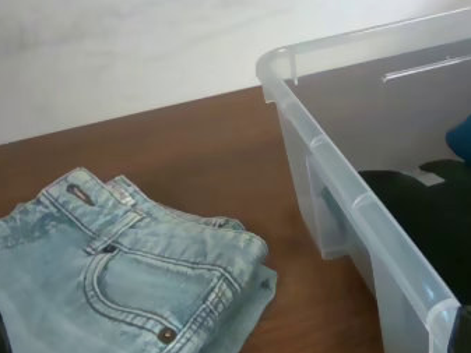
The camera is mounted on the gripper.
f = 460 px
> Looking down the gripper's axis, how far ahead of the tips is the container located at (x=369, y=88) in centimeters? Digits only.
28.1
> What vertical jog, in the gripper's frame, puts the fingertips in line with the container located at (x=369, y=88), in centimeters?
2.5 down
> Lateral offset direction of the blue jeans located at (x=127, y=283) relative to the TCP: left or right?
left
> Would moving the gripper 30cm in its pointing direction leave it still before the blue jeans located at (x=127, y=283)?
No
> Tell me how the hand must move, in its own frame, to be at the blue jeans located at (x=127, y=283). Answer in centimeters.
7.1 to the left, 12.7 down, 16.8 forward
